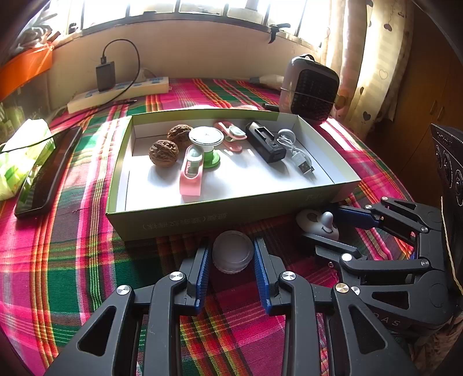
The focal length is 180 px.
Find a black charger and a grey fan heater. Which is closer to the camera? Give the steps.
Black charger: pixel (265, 142), depth ≈ 20.3 cm
Grey fan heater: pixel (311, 90), depth ≈ 26.3 cm
Depths: 20.3 < 26.3
Closer to the camera: black charger
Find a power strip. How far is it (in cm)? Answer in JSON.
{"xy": [140, 89], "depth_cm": 29.7}
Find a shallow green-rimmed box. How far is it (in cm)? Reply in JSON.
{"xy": [231, 207], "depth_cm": 12.1}
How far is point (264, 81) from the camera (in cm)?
44.7
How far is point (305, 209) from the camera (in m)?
0.153
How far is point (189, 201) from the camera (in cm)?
15.1
